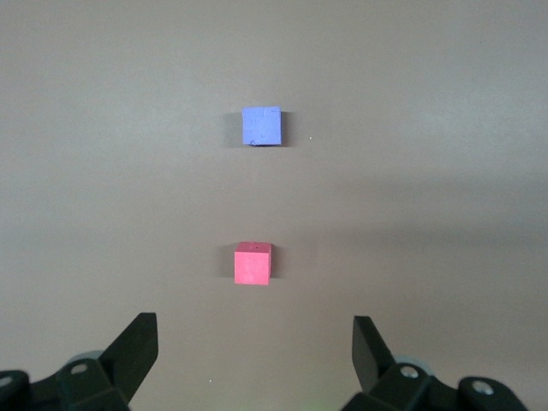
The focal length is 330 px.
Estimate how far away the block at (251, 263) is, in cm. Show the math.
Physical size ≈ 7.6 cm
Opposite edges: (251, 283), (253, 242)
Size in the image = √((253 − 251)² + (283 − 242)²) = 41 px
Distance = focal length × physical size ÷ size in the image = 330 × 7.6 ÷ 41 = 61.2 cm
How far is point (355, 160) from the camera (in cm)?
59.6
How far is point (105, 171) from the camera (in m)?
0.621
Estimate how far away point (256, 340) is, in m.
0.668
